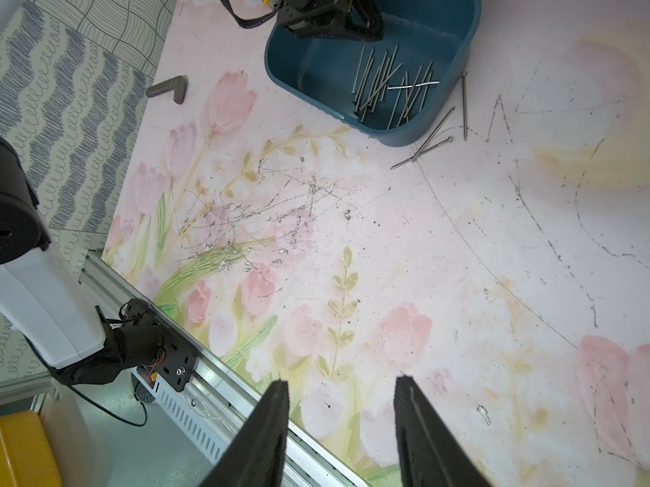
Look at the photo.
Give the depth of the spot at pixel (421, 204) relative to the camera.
It's 12.5 inches away.

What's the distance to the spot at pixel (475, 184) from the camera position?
The camera is 11.5 inches from the spot at pixel (475, 184).

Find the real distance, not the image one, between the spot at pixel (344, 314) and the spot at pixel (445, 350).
approx 4.8 inches

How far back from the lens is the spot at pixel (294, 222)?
That's 15.7 inches.

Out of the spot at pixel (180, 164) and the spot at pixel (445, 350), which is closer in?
That's the spot at pixel (445, 350).

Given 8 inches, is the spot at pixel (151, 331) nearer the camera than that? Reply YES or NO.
NO

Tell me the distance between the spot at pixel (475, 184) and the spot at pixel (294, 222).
9.3 inches or so.

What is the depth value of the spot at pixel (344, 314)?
It's about 13.8 inches away.

